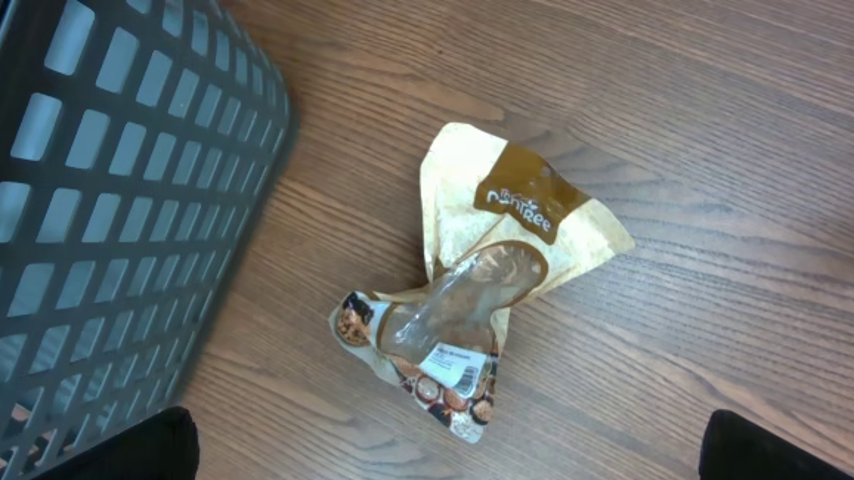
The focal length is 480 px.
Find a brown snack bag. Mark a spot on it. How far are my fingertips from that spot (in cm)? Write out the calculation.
Where the fingertips would meet: pixel (439, 437), depth ≈ 9.5 cm
Brown snack bag: pixel (519, 234), depth ≈ 32.7 cm
Ahead = object depth - fingertip depth = 32.7 - 9.5 = 23.2 cm
Right of the fingertips ≈ 5.2 cm
Down from the fingertips ≈ -5.7 cm
Straight-line distance = √(ahead² + right² + down²) = √(23.2² + 5.2² + (-5.7)²) = 24.4 cm
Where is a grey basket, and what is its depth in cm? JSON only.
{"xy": [135, 130], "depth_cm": 24.0}
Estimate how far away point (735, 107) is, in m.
0.357
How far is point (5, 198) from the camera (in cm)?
19.3
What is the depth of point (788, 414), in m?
0.356
